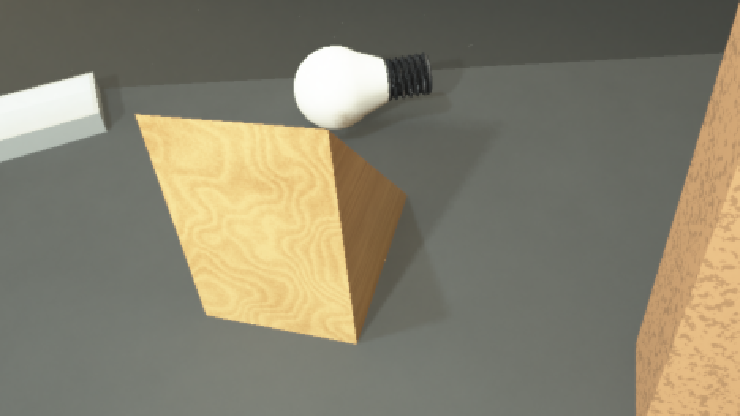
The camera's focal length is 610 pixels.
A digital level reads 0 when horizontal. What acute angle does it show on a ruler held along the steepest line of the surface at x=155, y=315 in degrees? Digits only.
0
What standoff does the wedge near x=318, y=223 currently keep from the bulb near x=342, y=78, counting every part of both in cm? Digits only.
4
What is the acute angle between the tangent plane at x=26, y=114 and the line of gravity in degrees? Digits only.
88
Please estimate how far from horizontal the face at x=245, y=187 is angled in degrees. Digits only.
90
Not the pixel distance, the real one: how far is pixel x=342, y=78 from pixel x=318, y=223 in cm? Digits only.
15
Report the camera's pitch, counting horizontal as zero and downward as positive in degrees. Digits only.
40
